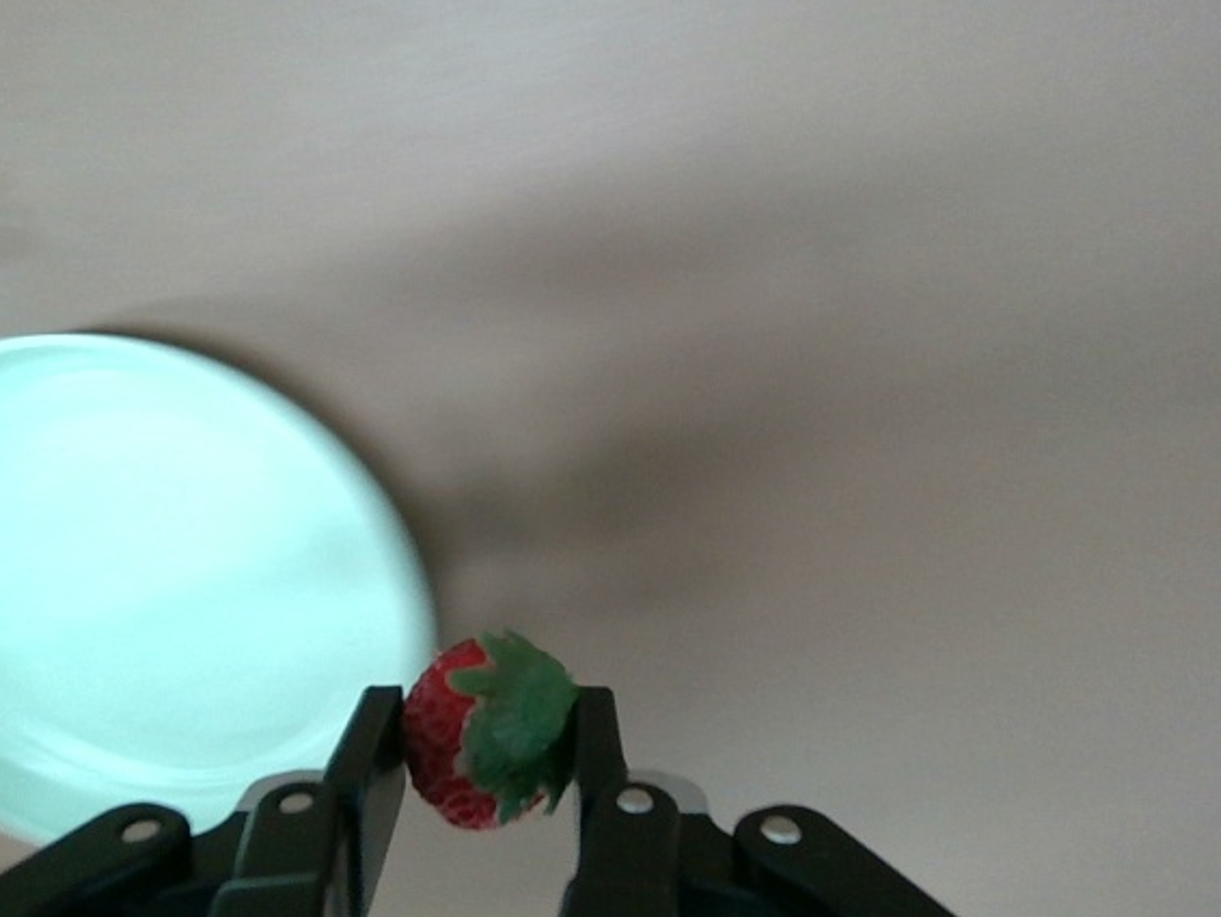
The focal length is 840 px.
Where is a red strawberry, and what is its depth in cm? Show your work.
Pixel: (484, 717)
Endpoints: (490, 635), (490, 827)
Size in pixels = 827 - 635 = 192 px
Actual size ≈ 3.3 cm
Distance = focal length * actual size / size in pixels = 840 * 3.3 / 192 = 14.4 cm
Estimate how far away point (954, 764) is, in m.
0.315
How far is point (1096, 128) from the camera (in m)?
0.241
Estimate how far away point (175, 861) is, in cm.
10.7
